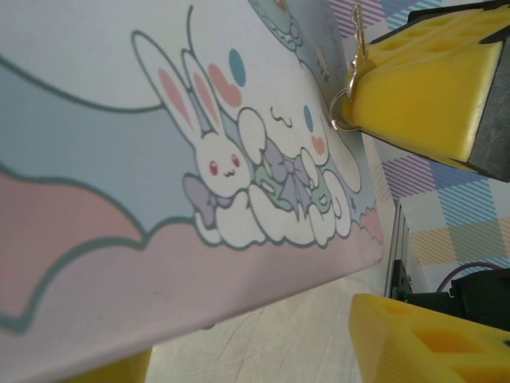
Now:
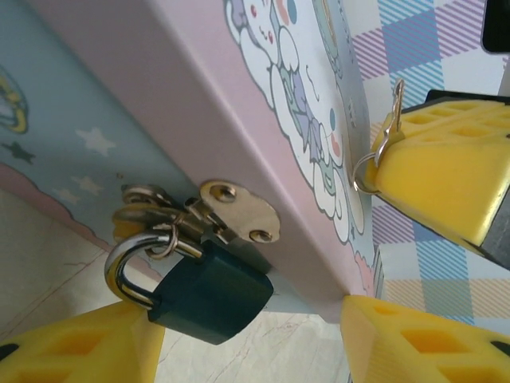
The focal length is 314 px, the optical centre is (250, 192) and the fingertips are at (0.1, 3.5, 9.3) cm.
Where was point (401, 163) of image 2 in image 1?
[373, 93]
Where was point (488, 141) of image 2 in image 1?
[460, 52]
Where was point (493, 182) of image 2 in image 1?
[470, 93]
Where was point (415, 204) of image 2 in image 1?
[394, 131]
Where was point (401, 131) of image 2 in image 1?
[370, 60]
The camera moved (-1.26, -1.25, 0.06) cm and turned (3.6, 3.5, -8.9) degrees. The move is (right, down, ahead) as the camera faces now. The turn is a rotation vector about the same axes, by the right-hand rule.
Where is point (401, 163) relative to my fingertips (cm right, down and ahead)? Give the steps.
Same point in image 1: (373, 93)
Lens distortion: small
With the camera's turn undone = (373, 93) rotated by (-3.6, -3.5, 8.9) degrees = (361, 134)
Disparity in x = 361 - 401 = -40 px
Pixels from centre = 361 - 250 = 111 px
Depth = (focal length × move right - pixels from centre × move ahead) / disparity = (314 × (-1.26) - 111 × 0.06) / (-40) = (-395.64 - 6.66) / (-40) = -402.3 / (-40) = 10.1 cm
Right of the camera = (x - centre x) × depth / focal length = (401 - 250) × 10.1 / 314 = 4.9 cm
Down from the camera = (y - centre y) × depth / focal length = (163 - 192) × 10.1 / 314 = -0.9 cm
Offset = (right, down, depth) - fingertips = (4.9, -0.9, 10.1) - (0.1, 3.5, 9.3) = (4.8, -4.4, 0.8) cm
Between the fingers? no
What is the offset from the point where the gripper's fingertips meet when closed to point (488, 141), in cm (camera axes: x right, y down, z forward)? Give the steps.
Same point in image 1: (460, 52)
Lens distortion: small
With the camera's turn undone = (460, 52) rotated by (-3.6, -3.5, 8.9) degrees = (445, 110)
Disparity in x = 445 - 488 = -43 px
Pixels from centre = 445 - 250 = 195 px
Depth = (focal length × move right - pixels from centre × move ahead) / disparity = (314 × (-1.26) - 195 × 0.06) / (-43) = (-395.64 - 11.7) / (-43) = -407.34 / (-43) = 9.5 cm
Right of the camera = (x - centre x) × depth / focal length = (488 - 250) × 9.5 / 314 = 7.2 cm
Down from the camera = (y - centre y) × depth / focal length = (141 - 192) × 9.5 / 314 = -1.5 cm
Offset = (right, down, depth) - fingertips = (7.2, -1.5, 9.5) - (0.1, 3.5, 9.3) = (7.1, -5.0, 0.2) cm
Between the fingers? no
